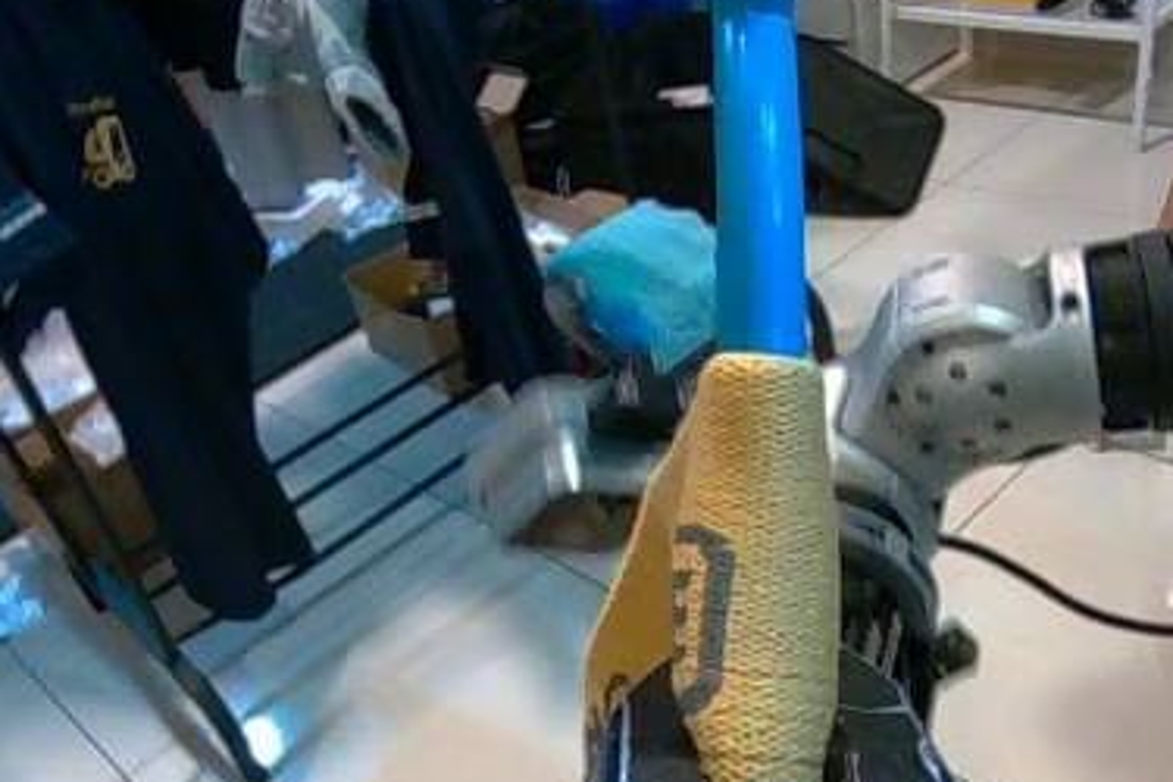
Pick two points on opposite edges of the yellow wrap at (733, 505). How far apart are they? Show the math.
Actual size ≈ 2.9 cm
Opposite edges: (701, 764), (752, 355)
Size in pixels = √((752 - 701)² + (764 - 355)²) = 412 px
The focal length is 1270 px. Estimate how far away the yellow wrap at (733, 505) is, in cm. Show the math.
Depth = focal length · actual size / size in pixels = 1270 · 2.9 / 412 = 8.9 cm
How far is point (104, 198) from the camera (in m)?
1.17
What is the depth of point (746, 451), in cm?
8.8
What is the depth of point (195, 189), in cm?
127.2
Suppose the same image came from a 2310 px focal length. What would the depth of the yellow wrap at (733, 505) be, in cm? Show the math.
Depth = focal length · actual size / size in pixels = 2310 · 2.9 / 412 = 16.3 cm
